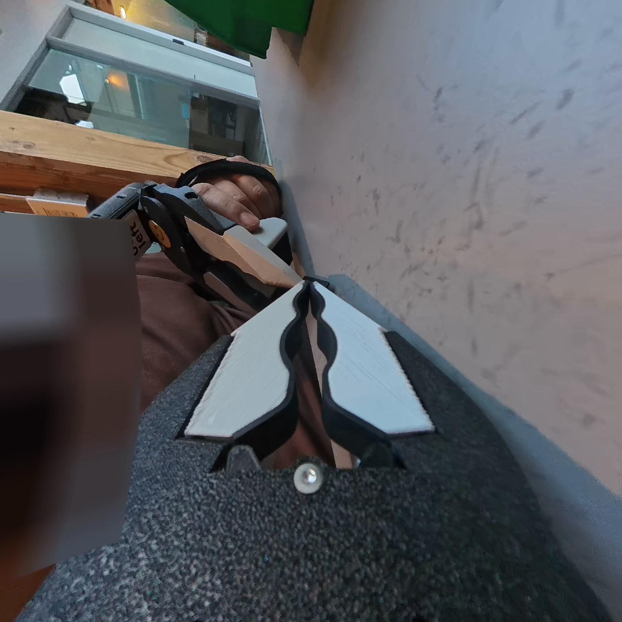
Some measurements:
Operator: which one closer to camera, the spot at x=310, y=395 or the spot at x=150, y=86?
Robot: spot at x=310, y=395
Operator: which one closer to camera, the spot at x=202, y=314 or the spot at x=344, y=303?
Robot: spot at x=344, y=303
Operator: which one closer to camera, the spot at x=271, y=448 or the spot at x=163, y=29?
Robot: spot at x=271, y=448
Operator: How far does the camera sit from the spot at x=43, y=153 in inches? Number only.
Robot: 24.0
Operator: Estimate the distance that separates the spot at x=43, y=153 and the spot at x=310, y=395. I need it in inches. Number only.
Robot: 33.0
